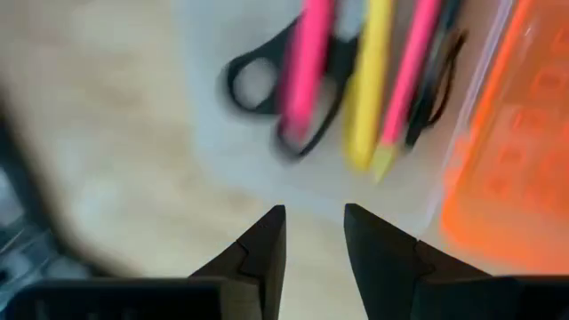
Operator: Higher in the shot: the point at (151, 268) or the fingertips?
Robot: the fingertips
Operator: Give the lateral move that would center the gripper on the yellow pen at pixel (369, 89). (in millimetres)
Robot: right by 29 millimetres
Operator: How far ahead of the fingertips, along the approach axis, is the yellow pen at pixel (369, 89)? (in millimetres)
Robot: 42 millimetres
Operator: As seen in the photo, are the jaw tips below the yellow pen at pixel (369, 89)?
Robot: yes
